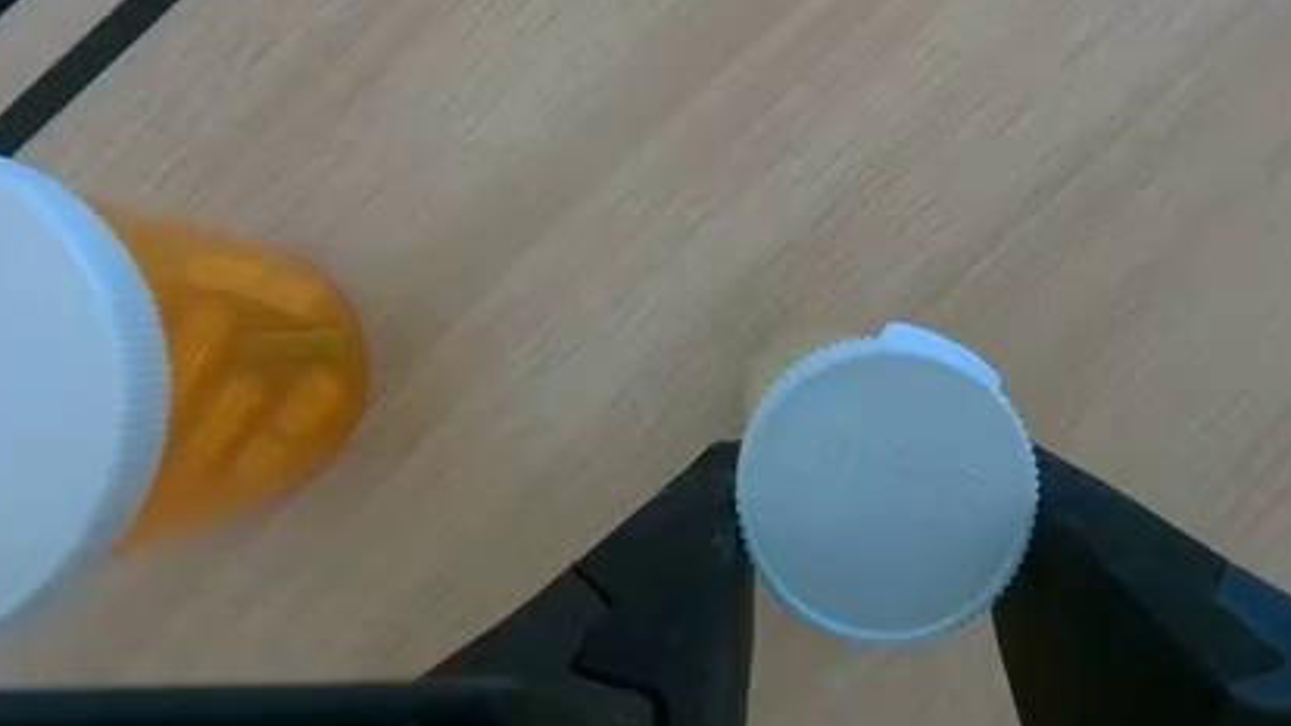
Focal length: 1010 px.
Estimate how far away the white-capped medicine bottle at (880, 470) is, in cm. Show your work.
Physical size: about 2.8 cm
Edges: (839, 339), (934, 636)
Size in pixels = sqrt((934 - 839)^2 + (636 - 339)^2) = 312 px
Distance = focal length * physical size / size in pixels = 1010 * 2.8 / 312 = 9.1 cm
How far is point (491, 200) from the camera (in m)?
0.15
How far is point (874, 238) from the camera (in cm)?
15.4
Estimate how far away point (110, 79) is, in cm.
15.1
